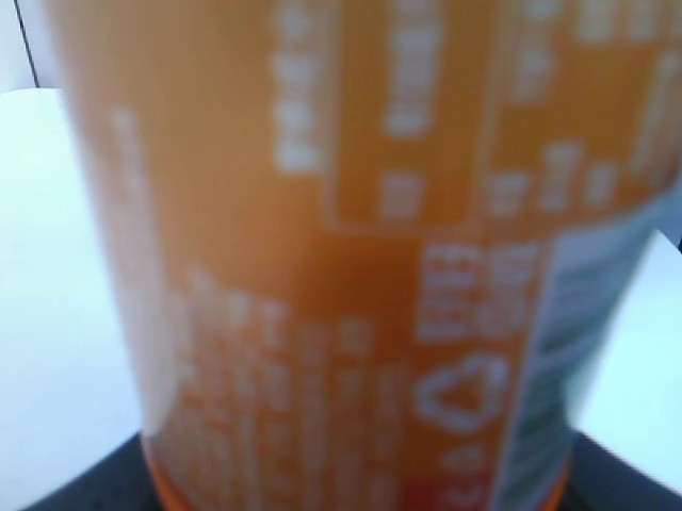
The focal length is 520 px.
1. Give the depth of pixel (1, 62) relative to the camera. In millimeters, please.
Roughly 605 millimeters.
